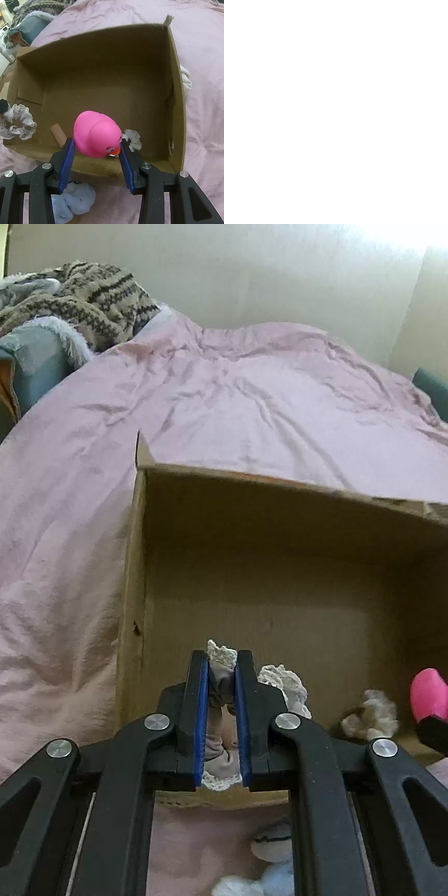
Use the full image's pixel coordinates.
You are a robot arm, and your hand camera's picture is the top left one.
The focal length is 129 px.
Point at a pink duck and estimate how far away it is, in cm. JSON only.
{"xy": [98, 135], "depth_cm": 10.0}
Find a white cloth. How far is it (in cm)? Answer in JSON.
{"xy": [186, 81], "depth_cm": 20.0}
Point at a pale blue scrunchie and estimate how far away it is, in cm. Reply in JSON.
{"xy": [73, 202], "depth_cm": 13.4}
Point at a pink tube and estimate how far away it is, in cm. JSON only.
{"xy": [58, 133], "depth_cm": 25.7}
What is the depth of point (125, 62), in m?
0.23
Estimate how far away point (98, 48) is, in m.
0.20
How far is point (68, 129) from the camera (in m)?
0.26
